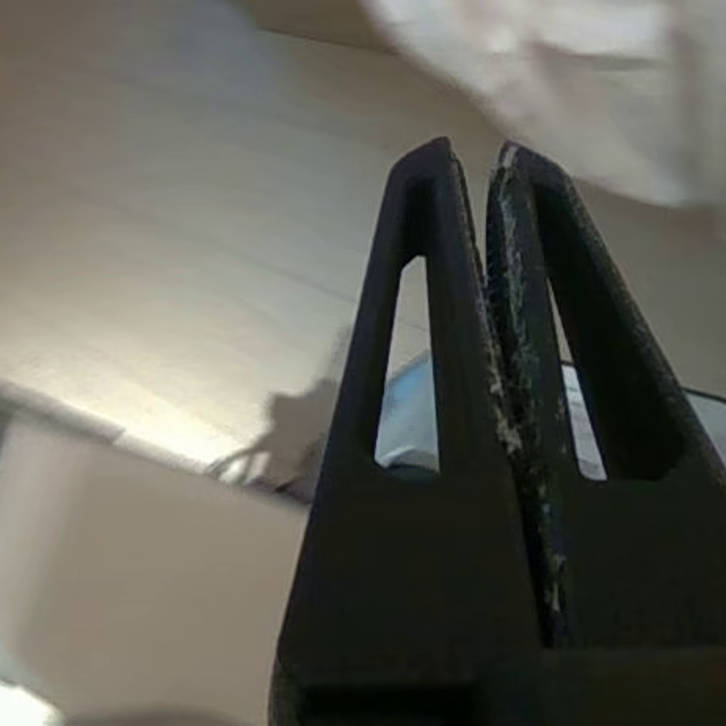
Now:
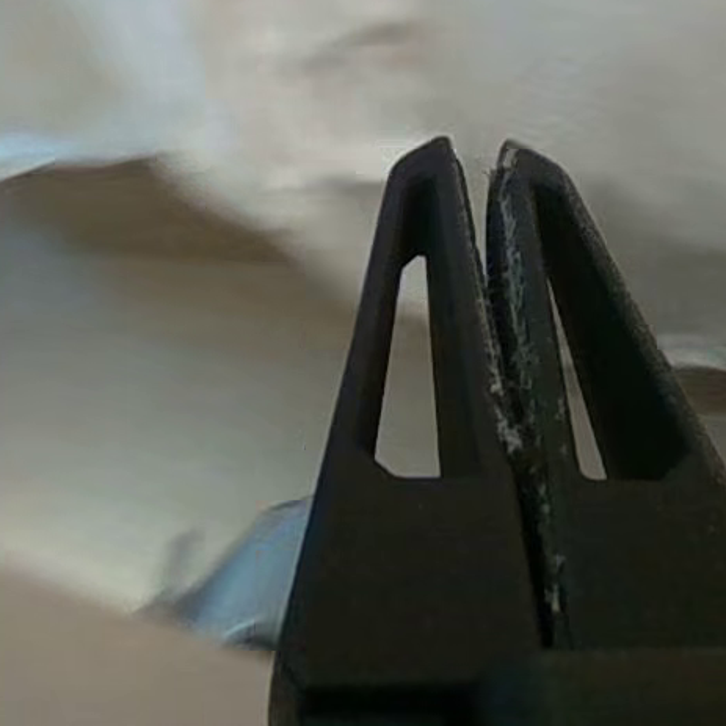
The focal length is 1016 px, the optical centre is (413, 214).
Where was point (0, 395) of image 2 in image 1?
[190, 165]
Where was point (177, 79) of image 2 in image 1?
out of view
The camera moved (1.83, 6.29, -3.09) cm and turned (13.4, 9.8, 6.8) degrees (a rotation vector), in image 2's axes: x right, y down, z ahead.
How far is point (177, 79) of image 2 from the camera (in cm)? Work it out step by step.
In image 1: out of view, so can't triangulate
Estimated depth ≈ 64.3 cm
